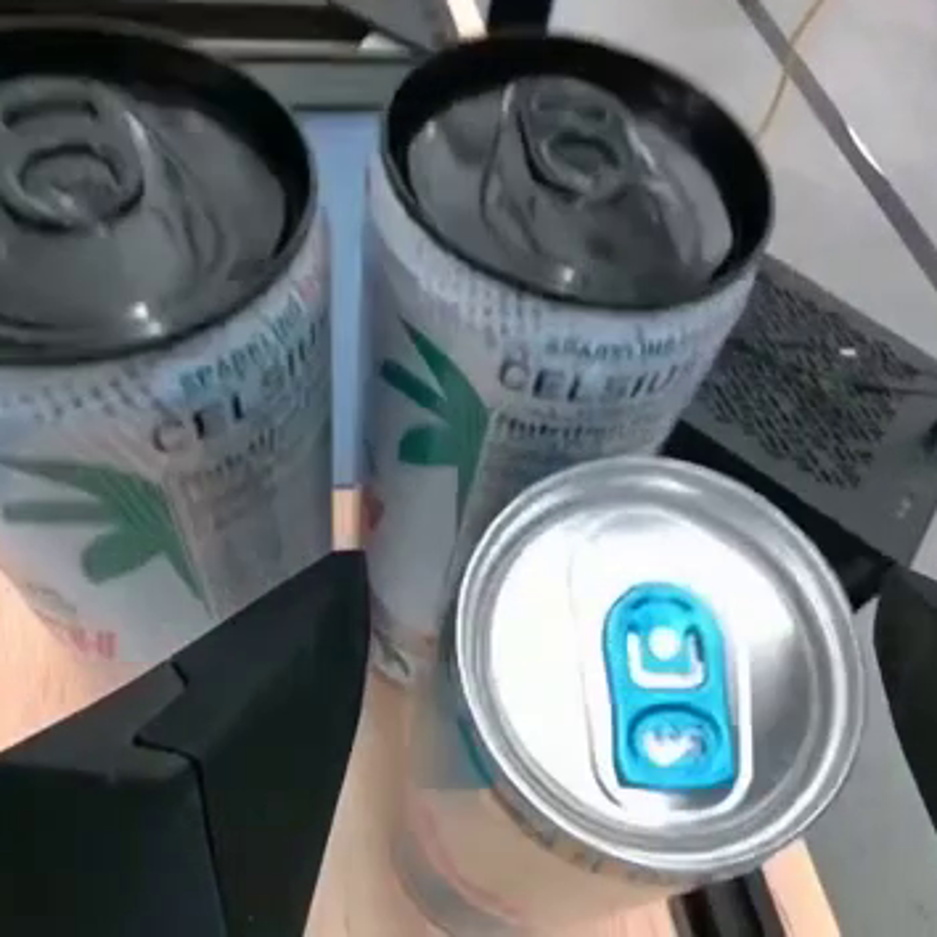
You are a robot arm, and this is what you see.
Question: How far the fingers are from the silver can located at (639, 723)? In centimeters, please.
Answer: 1.7 centimeters.

